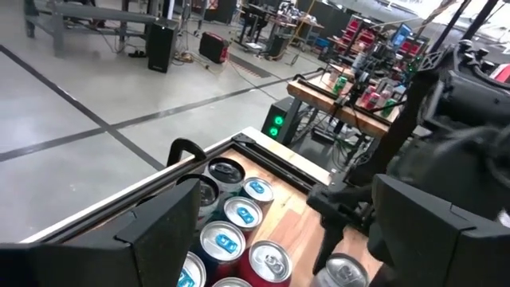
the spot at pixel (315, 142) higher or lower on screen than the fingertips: higher
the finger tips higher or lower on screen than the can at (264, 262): higher
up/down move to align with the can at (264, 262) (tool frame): down: 0.17 m
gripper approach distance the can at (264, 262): 0.14 m
